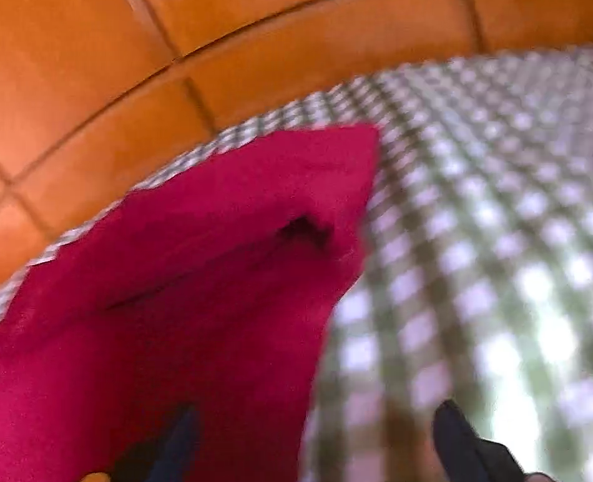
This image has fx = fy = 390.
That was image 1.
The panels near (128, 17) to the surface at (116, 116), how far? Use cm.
Around 15.0cm.
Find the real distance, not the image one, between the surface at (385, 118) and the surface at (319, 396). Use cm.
Close to 25.8cm.
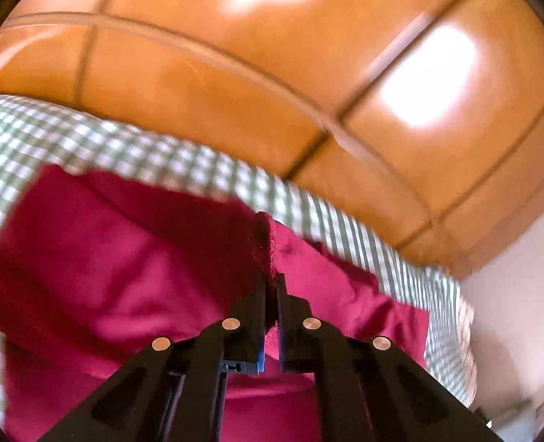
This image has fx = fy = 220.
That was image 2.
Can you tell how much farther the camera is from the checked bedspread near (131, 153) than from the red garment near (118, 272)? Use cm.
The gap is 7.4cm.
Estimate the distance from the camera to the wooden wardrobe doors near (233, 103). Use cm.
24.8cm or so.
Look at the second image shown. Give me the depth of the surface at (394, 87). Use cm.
Around 22.4cm.
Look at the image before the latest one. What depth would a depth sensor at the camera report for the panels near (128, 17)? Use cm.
It's roughly 42.2cm from the lens.
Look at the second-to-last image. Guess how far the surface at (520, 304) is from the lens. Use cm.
It's about 13.7cm away.
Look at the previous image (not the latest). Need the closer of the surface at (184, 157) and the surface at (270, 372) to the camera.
It looks like the surface at (270, 372) is nearer.
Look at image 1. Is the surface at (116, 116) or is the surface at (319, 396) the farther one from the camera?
Probably the surface at (116, 116).
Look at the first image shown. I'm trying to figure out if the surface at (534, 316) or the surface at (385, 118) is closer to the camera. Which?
The surface at (534, 316) is in front.
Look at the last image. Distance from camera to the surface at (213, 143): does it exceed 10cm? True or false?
True
